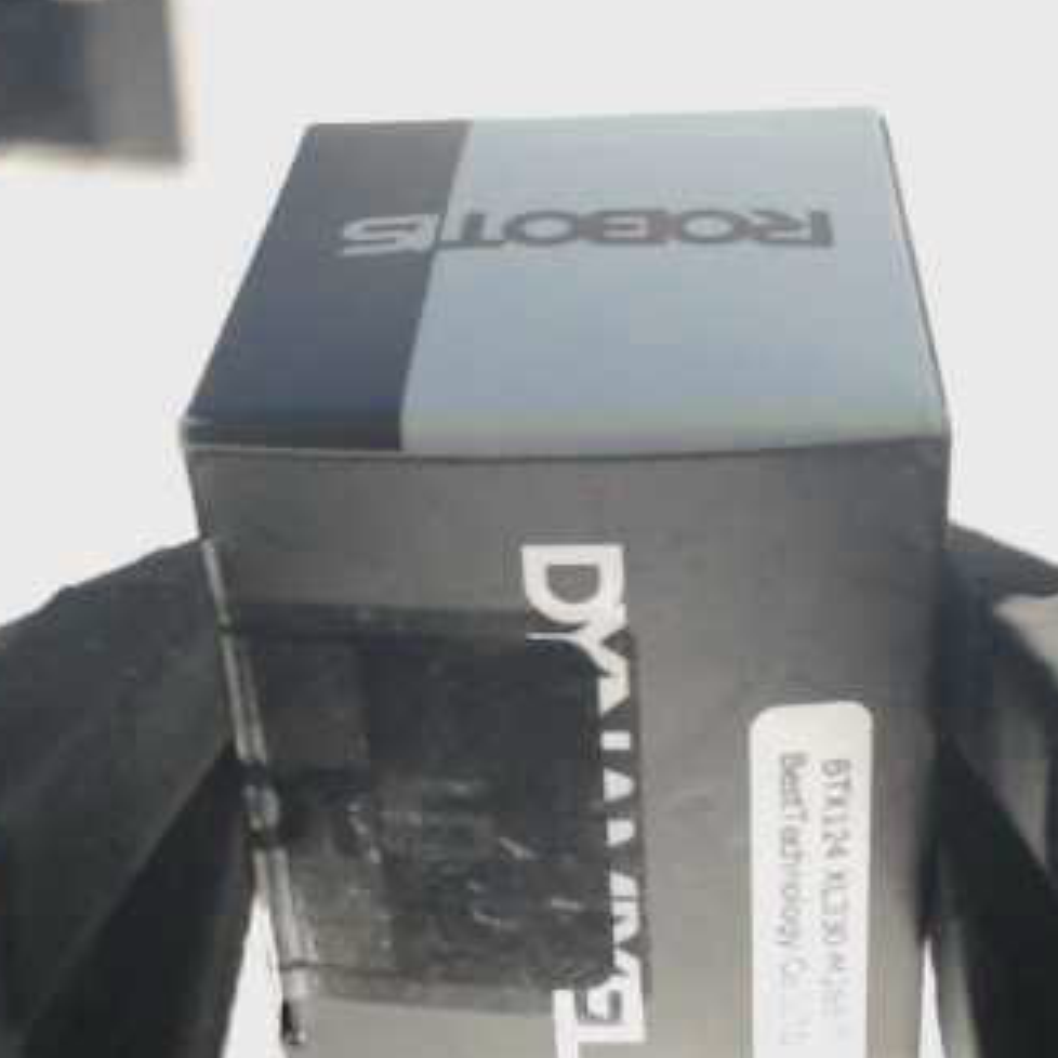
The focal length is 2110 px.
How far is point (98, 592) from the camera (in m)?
0.135
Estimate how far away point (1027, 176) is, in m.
0.267
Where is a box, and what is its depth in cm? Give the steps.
Position in the image: (572, 442)
Edges: (224, 634), (928, 613)
Size in the image = sqrt((928 - 224)^2 + (634 - 613)^2) = 704 px
Actual size: about 4.3 cm
Depth = focal length * actual size / size in the image = 2110 * 4.3 / 704 = 12.9 cm
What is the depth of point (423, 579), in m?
0.125
